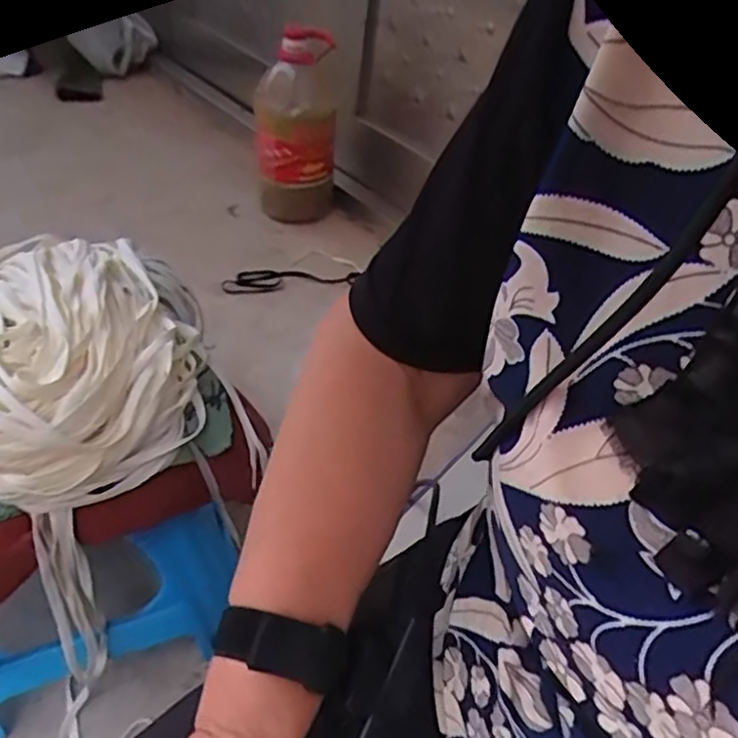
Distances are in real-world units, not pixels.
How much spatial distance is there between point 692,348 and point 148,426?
0.40 metres

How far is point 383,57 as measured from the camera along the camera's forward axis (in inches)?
50.05

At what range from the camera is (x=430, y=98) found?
3.929 ft

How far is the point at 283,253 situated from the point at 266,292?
10.8 cm

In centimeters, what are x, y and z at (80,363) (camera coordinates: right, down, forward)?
(-21.2, -0.4, 49.3)

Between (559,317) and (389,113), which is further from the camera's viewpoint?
(389,113)

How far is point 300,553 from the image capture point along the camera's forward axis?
29.7 centimetres

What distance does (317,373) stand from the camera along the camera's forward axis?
32.8 cm

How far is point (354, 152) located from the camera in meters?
1.35

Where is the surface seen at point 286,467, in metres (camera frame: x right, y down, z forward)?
(-0.039, 0.046, 0.315)

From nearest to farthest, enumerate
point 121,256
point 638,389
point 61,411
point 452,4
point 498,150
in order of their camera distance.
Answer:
point 638,389 → point 498,150 → point 61,411 → point 121,256 → point 452,4

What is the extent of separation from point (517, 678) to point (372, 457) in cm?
11.4

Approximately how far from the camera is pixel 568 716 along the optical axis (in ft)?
0.89

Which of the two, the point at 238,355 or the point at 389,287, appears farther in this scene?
the point at 238,355

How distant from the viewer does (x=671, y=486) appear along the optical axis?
214 millimetres

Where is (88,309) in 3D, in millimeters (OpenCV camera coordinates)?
(-223, -47, 534)

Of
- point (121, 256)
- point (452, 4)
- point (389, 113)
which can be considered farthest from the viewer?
point (389, 113)

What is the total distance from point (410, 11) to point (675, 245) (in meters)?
1.08

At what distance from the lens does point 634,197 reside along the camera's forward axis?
22.5 cm

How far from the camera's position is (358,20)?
4.046 feet

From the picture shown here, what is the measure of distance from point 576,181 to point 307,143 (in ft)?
3.67

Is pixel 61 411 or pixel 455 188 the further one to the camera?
pixel 61 411

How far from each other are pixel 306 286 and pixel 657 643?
1.10m
